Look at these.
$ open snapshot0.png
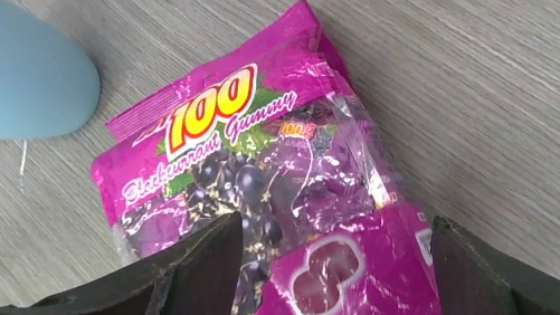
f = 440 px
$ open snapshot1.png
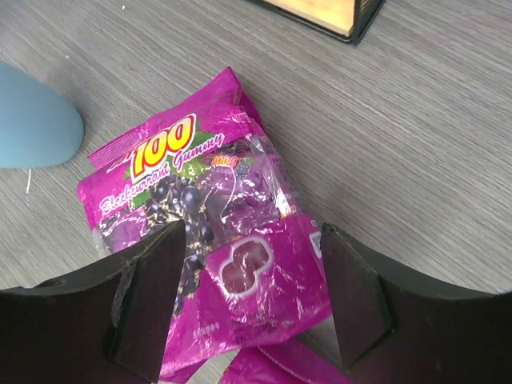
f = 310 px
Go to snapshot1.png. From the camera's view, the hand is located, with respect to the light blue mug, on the right.
